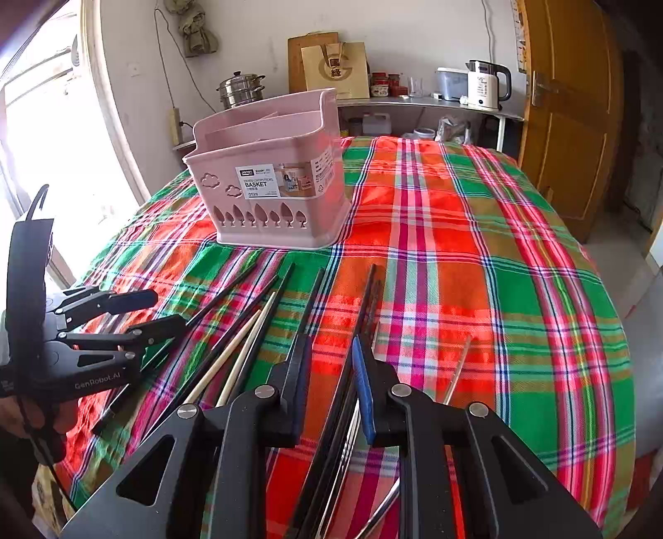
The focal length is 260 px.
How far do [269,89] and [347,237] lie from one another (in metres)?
1.578

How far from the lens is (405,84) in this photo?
3.566ft

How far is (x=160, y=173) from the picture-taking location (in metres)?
1.136

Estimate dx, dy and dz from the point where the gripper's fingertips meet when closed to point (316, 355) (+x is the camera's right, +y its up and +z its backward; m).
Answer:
(-0.010, -0.015, -0.036)

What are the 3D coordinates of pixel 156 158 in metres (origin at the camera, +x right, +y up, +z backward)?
(-0.973, 0.674, -1.069)

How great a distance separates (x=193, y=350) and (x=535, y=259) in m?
0.319

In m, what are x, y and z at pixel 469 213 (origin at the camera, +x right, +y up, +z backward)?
(0.159, 0.073, -0.252)

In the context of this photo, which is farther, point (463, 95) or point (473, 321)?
point (463, 95)

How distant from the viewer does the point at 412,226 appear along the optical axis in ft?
0.805

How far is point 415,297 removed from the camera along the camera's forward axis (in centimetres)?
18.4

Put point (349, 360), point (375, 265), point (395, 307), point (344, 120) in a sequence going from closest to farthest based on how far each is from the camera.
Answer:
1. point (349, 360)
2. point (395, 307)
3. point (375, 265)
4. point (344, 120)

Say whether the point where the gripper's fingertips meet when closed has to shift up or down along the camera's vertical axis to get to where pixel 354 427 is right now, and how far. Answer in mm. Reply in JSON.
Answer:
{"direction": "down", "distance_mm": 49}

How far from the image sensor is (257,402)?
7.0 centimetres

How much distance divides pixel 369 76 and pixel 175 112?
1.122m

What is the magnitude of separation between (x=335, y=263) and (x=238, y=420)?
17.4cm

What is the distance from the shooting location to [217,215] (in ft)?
0.832

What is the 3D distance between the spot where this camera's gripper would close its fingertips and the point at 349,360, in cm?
3.6

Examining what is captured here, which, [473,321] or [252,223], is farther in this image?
[252,223]

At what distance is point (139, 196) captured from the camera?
3.611 ft

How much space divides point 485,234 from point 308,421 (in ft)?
0.762

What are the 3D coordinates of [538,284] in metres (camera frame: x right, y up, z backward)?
(0.185, -0.005, -0.169)

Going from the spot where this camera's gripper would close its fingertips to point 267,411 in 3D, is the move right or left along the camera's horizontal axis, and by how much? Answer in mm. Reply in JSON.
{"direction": "left", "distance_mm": 20}

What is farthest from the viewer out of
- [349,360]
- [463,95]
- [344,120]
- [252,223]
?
[344,120]

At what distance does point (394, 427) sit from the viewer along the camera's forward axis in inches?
2.56

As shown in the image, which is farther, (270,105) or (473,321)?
(270,105)

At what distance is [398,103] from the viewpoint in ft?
2.805

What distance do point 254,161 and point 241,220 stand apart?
0.077m
